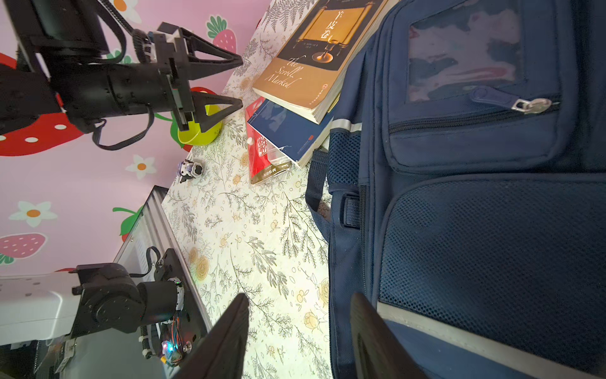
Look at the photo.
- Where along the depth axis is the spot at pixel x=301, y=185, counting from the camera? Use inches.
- 12.2 in
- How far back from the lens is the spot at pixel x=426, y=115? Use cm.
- 18.5 cm
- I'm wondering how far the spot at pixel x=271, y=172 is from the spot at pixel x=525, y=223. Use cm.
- 28.3 cm
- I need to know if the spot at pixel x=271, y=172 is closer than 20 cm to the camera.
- Nope
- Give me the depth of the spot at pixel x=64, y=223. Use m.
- 0.495 m
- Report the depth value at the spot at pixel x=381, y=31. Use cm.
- 23.1 cm
